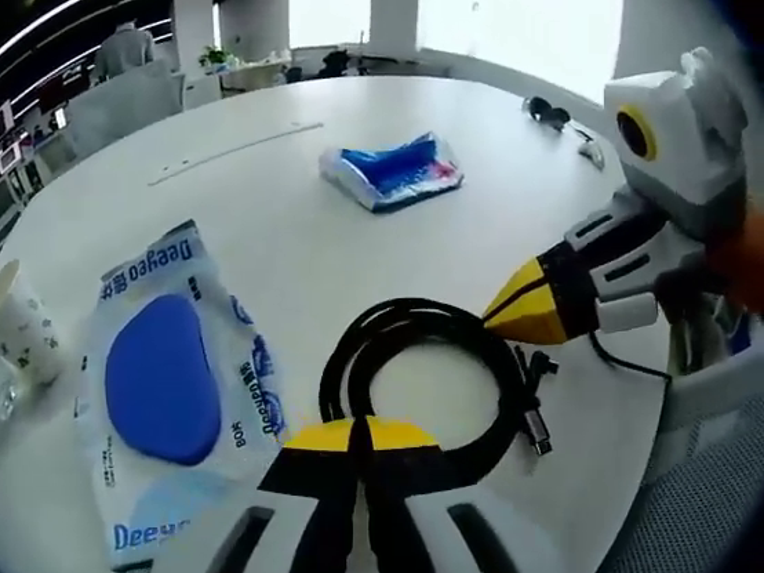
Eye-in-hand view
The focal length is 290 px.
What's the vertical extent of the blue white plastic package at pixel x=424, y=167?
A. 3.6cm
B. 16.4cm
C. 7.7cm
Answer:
A. 3.6cm
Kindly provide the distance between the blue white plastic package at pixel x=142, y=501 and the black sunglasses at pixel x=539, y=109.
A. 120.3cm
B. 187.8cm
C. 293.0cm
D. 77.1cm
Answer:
A. 120.3cm
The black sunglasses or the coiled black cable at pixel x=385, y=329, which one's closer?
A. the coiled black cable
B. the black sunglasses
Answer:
A. the coiled black cable
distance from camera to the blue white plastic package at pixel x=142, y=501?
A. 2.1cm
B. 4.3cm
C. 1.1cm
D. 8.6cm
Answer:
D. 8.6cm
